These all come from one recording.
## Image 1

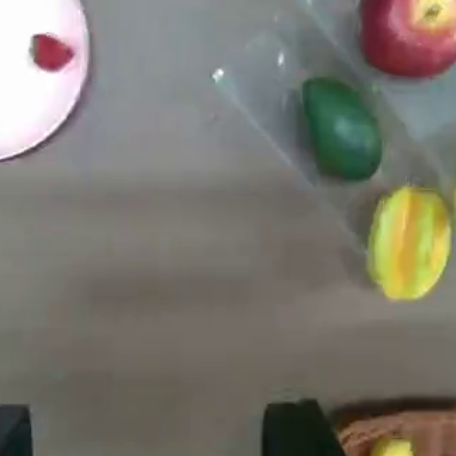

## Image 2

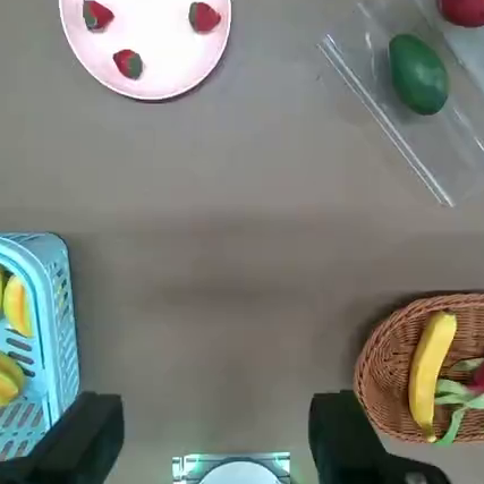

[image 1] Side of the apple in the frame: right.
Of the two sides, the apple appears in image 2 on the right.
